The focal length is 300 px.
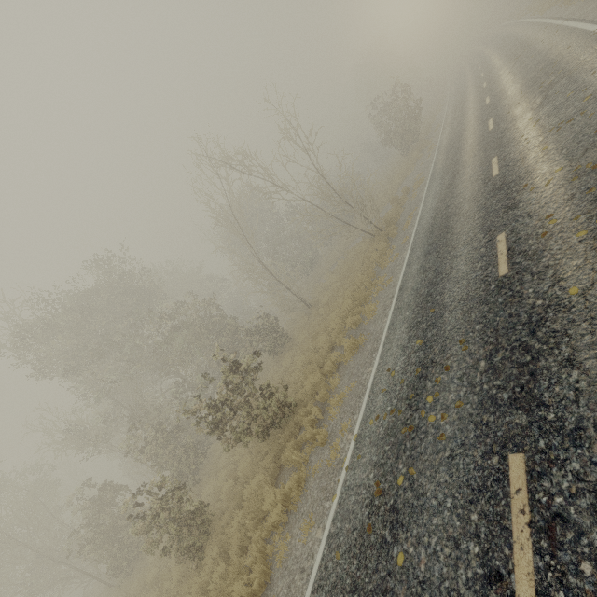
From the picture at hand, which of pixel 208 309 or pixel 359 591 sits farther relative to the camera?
pixel 208 309

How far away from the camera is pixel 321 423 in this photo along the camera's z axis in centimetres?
888

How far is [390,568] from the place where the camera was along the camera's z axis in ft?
12.9

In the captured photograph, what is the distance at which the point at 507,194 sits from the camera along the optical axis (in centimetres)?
759

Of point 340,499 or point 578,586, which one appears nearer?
point 578,586

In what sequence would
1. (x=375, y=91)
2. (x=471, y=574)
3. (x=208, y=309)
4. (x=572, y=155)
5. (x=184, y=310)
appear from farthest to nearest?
(x=375, y=91)
(x=208, y=309)
(x=184, y=310)
(x=572, y=155)
(x=471, y=574)

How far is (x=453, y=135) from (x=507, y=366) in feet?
59.2

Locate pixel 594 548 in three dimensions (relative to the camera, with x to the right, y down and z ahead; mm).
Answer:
(2488, 2104, 2508)

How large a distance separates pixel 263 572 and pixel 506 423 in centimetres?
597

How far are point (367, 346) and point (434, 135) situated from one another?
78.3ft

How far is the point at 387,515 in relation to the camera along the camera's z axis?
4508 mm

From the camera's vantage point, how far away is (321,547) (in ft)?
17.7

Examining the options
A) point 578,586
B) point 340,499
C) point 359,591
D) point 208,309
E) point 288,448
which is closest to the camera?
point 578,586

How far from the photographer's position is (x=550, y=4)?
61.8ft

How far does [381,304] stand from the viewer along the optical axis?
10914 mm

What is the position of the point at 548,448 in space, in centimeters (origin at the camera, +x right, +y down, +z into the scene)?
(273, 164, 326)

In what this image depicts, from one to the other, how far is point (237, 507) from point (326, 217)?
48.0 feet

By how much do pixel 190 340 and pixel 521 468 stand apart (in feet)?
58.5

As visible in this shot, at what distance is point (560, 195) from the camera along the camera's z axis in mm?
5852

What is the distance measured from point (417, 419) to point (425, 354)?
1.51 m

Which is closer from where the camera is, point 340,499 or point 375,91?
point 340,499

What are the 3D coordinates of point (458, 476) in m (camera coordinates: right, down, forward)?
(2.10, 2.34, 3.92)
